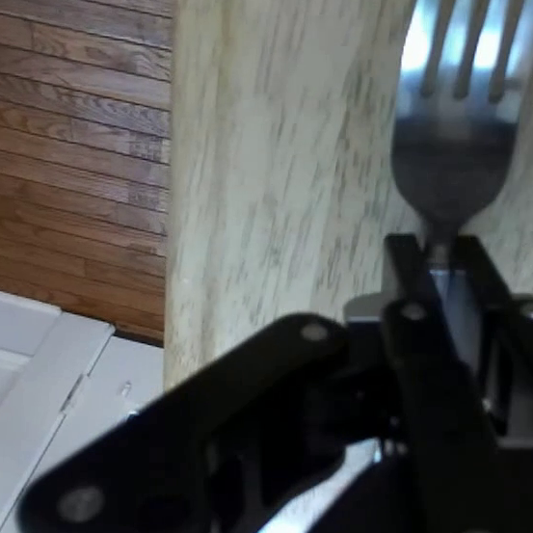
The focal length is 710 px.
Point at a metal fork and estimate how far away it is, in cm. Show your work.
Position in the image: (455, 128)
Opposite edges: (403, 53), (527, 82)
Apparent size = √((527 - 403)² + (82 - 53)²) = 127 px
Physical size ≈ 2.7 cm
Depth = focal length × physical size / apparent size = 710 × 2.7 / 127 = 15.1 cm
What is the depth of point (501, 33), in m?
0.14
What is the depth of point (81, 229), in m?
1.57
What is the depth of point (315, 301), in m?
0.21
